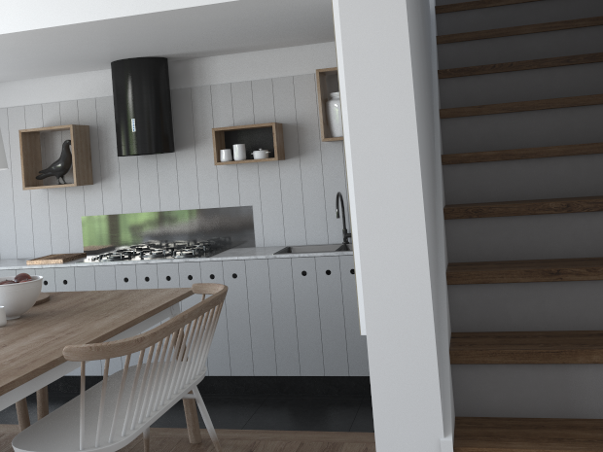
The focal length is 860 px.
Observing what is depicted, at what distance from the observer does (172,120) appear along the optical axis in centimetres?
623

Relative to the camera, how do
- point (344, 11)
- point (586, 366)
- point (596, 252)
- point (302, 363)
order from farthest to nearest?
point (302, 363) > point (596, 252) > point (586, 366) > point (344, 11)

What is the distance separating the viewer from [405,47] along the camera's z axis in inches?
90.1

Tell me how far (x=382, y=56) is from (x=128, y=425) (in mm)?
1595

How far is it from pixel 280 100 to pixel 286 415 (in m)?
2.17

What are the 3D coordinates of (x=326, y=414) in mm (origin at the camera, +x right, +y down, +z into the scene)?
(135, 1085, 5195)

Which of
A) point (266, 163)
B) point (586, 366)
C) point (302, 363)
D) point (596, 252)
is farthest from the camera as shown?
point (266, 163)

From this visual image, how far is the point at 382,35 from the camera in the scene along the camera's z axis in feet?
7.53

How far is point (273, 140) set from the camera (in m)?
5.86

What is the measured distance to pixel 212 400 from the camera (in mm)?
5586

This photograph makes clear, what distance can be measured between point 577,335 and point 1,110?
5.05m

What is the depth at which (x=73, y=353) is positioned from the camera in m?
2.69

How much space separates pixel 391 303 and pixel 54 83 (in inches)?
187

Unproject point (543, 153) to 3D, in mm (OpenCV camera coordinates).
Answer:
(882, -276, 3321)

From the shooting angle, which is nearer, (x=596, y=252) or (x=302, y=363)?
(x=596, y=252)

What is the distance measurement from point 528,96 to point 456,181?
28.1 inches

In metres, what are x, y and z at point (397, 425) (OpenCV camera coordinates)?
(0.25, 0.52, 2.38)

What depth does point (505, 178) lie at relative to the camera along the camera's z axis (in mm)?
3366

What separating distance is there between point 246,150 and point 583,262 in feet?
11.6

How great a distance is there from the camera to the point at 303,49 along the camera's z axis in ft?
19.8

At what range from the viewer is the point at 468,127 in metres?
3.64

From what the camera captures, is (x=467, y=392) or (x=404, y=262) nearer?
(x=404, y=262)

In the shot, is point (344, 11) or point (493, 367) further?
point (493, 367)
